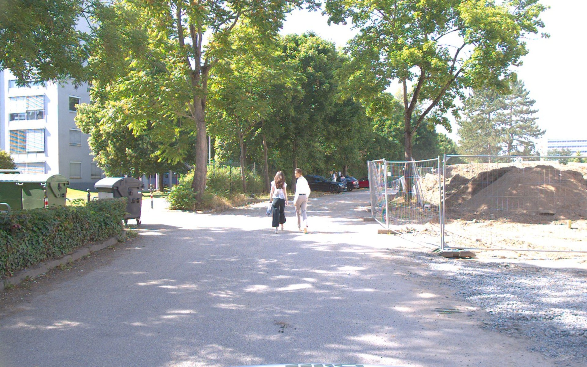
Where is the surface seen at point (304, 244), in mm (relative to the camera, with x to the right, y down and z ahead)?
(133, 1415, 11519)

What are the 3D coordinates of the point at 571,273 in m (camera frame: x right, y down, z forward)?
(4.69, 1.52, 8.49)

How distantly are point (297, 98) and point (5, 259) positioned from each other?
2567 cm

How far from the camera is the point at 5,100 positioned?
4871cm

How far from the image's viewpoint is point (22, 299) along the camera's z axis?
20.0ft

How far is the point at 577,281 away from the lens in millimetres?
7761

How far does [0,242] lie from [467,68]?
53.7 feet

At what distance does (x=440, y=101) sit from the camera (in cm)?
2354

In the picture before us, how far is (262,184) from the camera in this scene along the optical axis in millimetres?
34402

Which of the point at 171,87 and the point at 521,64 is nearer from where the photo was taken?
the point at 521,64

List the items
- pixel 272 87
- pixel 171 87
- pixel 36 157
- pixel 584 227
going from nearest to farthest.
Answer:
pixel 584 227 < pixel 171 87 < pixel 272 87 < pixel 36 157

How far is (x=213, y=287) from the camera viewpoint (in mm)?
7063

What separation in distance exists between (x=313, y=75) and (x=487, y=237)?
20484mm

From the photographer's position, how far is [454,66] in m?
20.1

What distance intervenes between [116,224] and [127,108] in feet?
31.3

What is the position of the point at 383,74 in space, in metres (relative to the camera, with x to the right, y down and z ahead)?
(3.61, -4.29, 20.98)

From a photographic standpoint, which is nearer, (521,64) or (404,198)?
(521,64)

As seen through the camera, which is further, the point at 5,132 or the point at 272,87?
the point at 5,132

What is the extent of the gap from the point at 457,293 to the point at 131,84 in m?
17.0

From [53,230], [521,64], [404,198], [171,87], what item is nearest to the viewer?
[53,230]

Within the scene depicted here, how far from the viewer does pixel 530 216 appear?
55.0 feet

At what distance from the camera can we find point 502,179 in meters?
21.0

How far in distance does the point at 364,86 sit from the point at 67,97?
3657 centimetres
